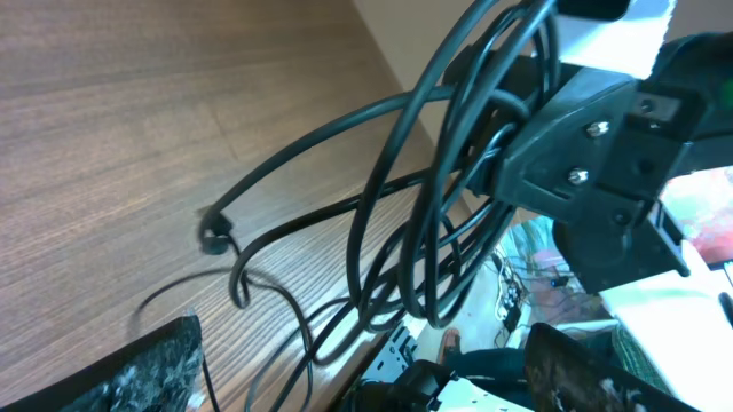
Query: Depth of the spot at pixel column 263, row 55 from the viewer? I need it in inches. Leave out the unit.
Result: 24.2
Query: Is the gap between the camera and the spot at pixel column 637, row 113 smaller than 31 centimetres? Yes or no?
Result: Yes
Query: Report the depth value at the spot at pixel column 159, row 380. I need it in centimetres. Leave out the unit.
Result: 7.7
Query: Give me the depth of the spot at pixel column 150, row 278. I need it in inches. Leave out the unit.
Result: 16.1
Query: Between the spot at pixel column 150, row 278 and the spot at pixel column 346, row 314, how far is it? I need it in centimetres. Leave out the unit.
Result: 27.0
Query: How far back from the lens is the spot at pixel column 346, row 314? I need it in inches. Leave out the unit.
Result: 22.0
